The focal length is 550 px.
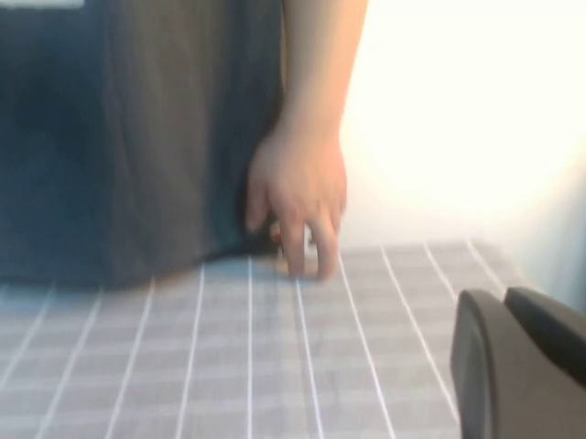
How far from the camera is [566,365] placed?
0.261ft

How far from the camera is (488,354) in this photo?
3.45 inches

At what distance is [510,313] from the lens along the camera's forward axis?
0.326ft

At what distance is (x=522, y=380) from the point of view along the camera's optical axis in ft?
0.240

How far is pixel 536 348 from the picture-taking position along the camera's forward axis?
0.084m

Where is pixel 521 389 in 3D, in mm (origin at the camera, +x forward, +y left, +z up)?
(70, -30, -21)

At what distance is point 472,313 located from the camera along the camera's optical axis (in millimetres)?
106

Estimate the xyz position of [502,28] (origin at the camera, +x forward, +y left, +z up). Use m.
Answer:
(0.522, -0.204, 0.185)

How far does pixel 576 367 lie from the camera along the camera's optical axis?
0.259 ft

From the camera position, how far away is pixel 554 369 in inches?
3.06

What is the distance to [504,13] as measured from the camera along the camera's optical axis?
1.691ft

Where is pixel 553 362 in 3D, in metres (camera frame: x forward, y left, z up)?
(0.080, -0.039, -0.020)

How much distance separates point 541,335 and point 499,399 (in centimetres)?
2.7
